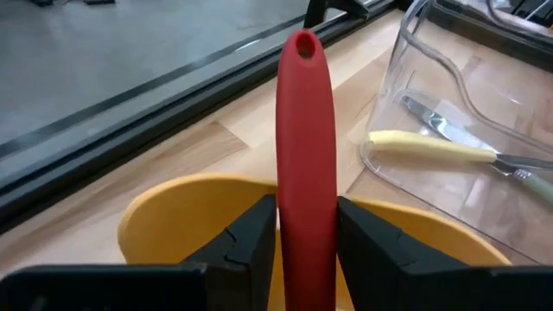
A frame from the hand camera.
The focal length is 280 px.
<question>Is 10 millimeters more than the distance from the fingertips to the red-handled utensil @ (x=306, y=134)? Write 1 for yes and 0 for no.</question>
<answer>0</answer>
